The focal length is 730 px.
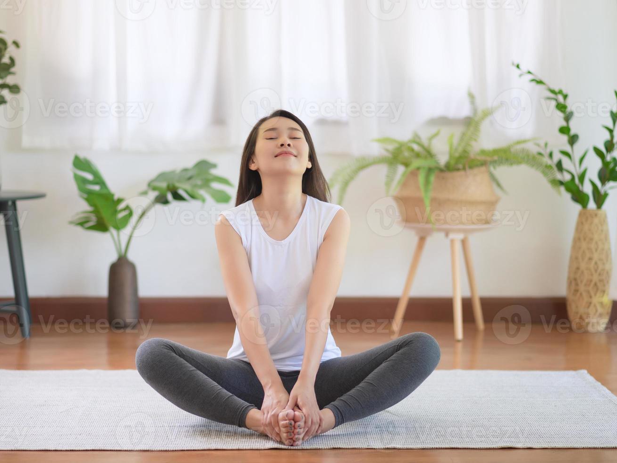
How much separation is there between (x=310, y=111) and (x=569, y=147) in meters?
1.05

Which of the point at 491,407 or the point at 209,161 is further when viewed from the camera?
the point at 209,161

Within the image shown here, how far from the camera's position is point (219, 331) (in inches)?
110

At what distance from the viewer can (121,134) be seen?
9.41 ft

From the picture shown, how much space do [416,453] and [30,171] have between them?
205 centimetres

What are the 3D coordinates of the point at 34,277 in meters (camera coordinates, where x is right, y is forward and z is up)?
(-1.12, 2.93, -0.19)

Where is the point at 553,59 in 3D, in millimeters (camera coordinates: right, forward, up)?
(954, 2853, 668)

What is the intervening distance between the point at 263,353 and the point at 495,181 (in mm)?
1439

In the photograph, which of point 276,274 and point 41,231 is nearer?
point 276,274

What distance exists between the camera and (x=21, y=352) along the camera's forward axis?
241 centimetres

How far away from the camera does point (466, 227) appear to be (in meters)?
2.58

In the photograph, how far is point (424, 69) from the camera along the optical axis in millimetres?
2866

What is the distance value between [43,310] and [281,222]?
157 centimetres

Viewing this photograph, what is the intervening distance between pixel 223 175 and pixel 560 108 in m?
1.32

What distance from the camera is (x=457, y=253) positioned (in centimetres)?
264

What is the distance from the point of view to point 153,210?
2.96 m

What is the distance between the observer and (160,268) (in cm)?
297

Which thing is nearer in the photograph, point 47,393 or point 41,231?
point 47,393

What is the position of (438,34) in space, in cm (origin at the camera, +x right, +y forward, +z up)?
(51, 286, 77)

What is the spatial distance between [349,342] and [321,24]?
123 centimetres

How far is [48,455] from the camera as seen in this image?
1480mm
